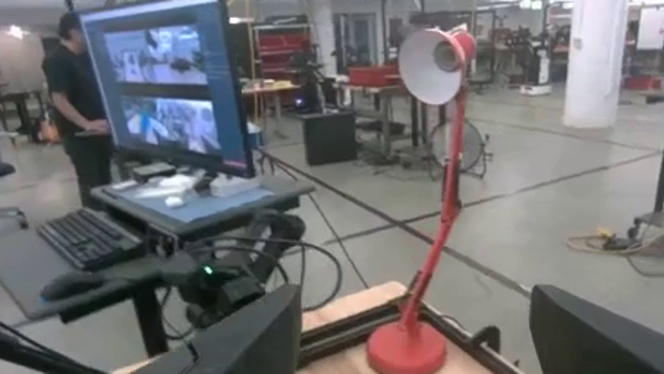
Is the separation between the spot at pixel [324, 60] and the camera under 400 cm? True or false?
false
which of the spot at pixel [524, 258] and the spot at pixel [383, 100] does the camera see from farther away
the spot at pixel [383, 100]
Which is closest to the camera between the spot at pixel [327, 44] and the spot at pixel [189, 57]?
the spot at pixel [189, 57]
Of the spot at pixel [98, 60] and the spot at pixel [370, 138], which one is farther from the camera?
the spot at pixel [370, 138]
